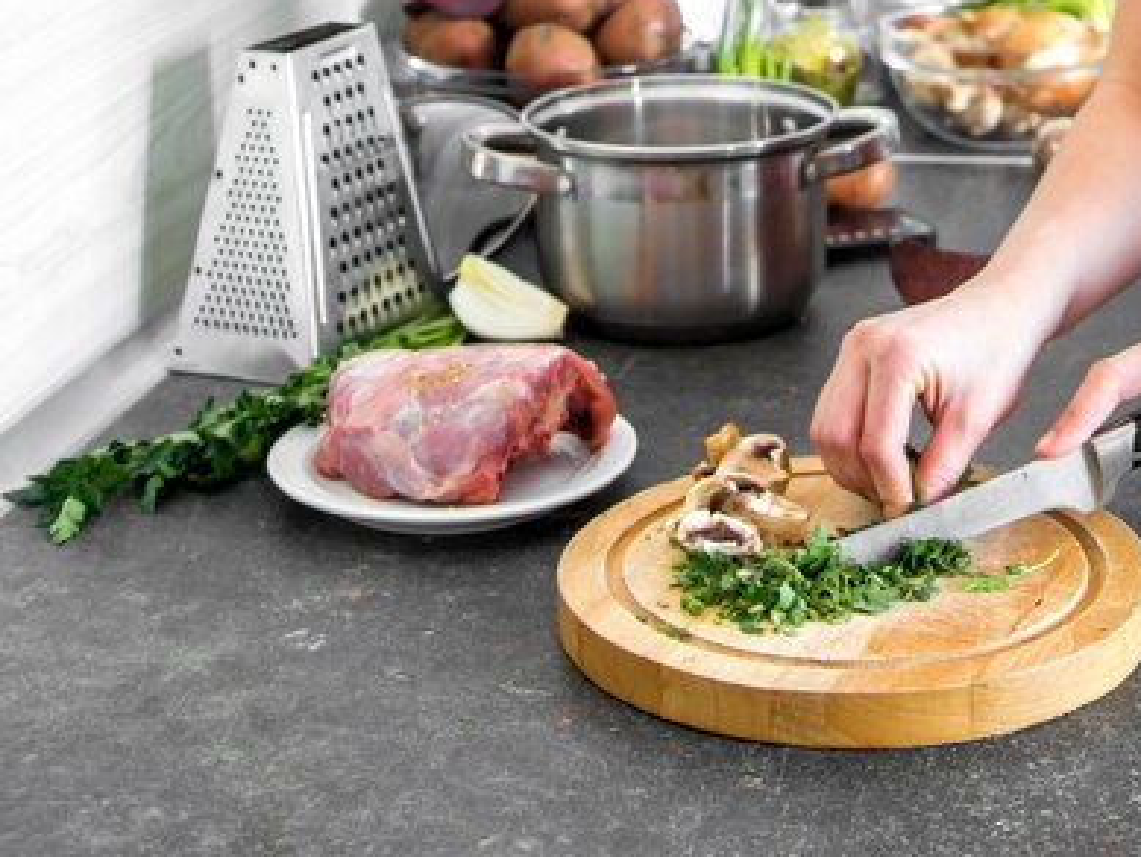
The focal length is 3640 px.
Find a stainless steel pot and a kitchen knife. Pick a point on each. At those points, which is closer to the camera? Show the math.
Stainless steel pot: at (681, 198), depth ≈ 234.3 cm
Kitchen knife: at (1048, 482), depth ≈ 199.8 cm
Compare the depths: 199.8 < 234.3
Closer: kitchen knife
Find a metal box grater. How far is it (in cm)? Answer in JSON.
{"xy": [303, 212], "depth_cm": 231.6}
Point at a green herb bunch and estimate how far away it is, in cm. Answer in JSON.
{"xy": [203, 438], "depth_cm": 217.7}
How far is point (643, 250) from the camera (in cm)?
236.5
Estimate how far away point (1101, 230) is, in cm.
224.4
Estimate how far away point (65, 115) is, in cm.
224.5
